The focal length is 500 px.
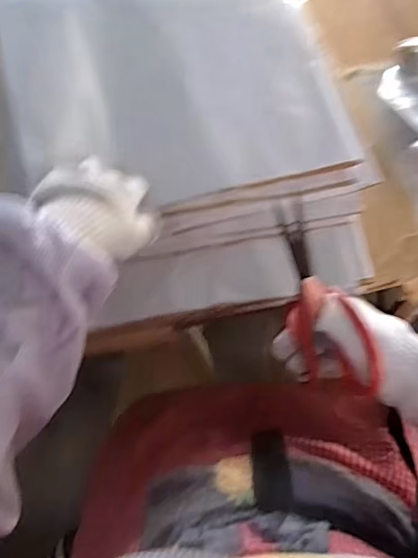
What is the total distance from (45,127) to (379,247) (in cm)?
41.2

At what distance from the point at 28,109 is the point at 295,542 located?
0.453 meters

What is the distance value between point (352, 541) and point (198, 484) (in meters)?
0.132

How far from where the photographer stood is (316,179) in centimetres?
55.2

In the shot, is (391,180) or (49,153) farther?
(391,180)

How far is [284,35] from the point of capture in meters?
0.592

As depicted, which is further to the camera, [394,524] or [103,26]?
[103,26]

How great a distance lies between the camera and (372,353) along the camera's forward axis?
355 millimetres

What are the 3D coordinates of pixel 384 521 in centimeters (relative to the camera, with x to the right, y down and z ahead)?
(13.8, 19.0, 38.3)

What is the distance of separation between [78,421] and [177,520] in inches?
29.46

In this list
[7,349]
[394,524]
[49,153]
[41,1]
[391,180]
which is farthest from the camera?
[391,180]

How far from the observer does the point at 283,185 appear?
55.0cm

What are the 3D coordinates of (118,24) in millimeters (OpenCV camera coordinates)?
(-103, -293, 575)

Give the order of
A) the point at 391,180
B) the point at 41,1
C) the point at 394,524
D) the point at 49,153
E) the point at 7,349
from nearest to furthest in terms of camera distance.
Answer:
the point at 7,349 → the point at 394,524 → the point at 49,153 → the point at 41,1 → the point at 391,180

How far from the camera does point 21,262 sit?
33.3cm

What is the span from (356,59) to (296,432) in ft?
1.865

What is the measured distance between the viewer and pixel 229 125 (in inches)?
22.10

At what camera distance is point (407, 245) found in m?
0.597

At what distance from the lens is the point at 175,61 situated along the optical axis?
57.2 cm

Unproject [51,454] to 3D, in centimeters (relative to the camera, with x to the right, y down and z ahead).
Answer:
(-31.9, 35.5, 103.2)

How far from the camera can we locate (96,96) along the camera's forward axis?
1.789 feet

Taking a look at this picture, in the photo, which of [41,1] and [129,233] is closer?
[129,233]

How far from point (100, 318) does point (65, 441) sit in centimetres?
66.4
